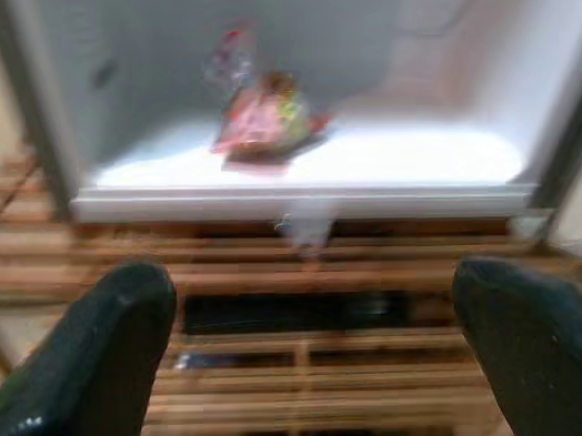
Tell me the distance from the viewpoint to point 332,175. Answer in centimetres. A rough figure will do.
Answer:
36 centimetres
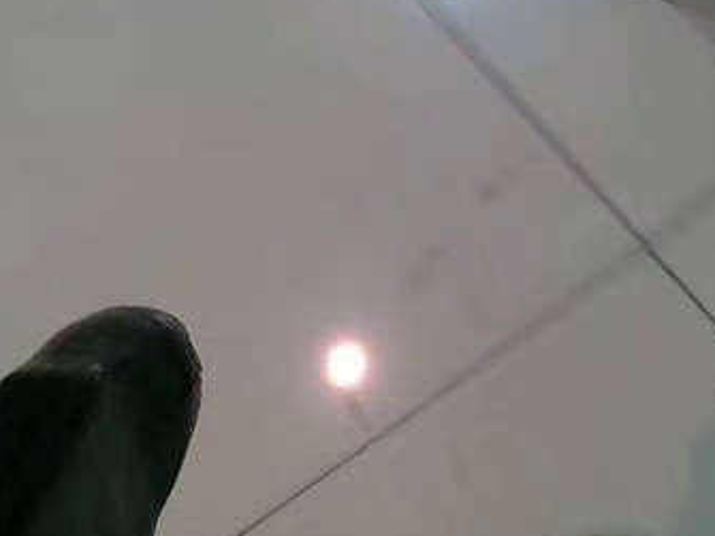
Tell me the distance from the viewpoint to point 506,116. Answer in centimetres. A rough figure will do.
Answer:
57 centimetres
